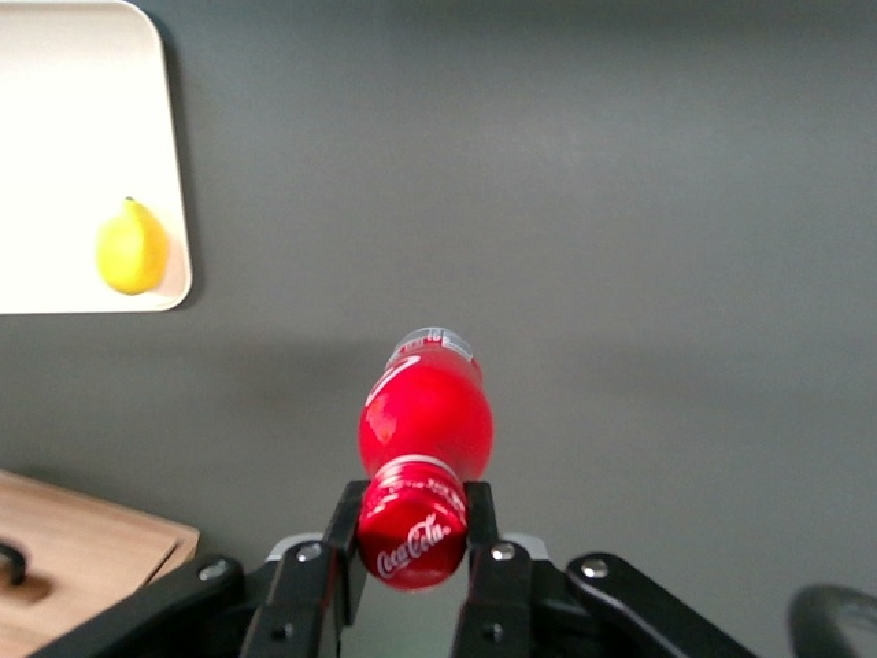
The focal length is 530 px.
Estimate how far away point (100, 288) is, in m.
0.504
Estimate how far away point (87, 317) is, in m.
0.510
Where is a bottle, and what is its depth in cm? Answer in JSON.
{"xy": [425, 409], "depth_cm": 17.1}
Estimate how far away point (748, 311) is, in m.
0.527
